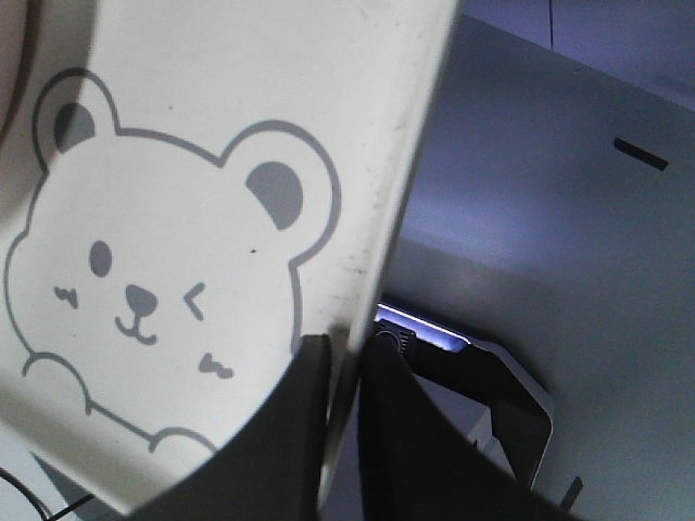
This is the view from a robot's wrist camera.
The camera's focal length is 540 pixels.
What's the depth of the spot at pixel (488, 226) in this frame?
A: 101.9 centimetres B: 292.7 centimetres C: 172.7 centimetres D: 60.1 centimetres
A

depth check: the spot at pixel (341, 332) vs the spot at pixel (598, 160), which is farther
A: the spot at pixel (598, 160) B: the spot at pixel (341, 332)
A

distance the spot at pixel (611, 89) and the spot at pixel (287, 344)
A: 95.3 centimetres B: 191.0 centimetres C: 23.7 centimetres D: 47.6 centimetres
A

